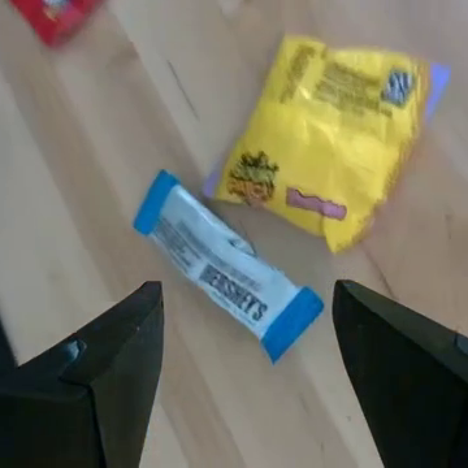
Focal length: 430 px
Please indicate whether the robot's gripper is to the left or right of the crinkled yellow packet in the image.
Left
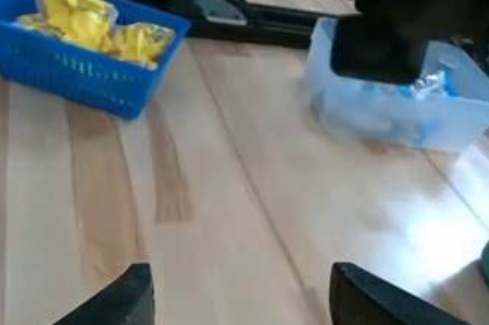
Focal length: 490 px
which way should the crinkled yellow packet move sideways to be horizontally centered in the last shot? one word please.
Right
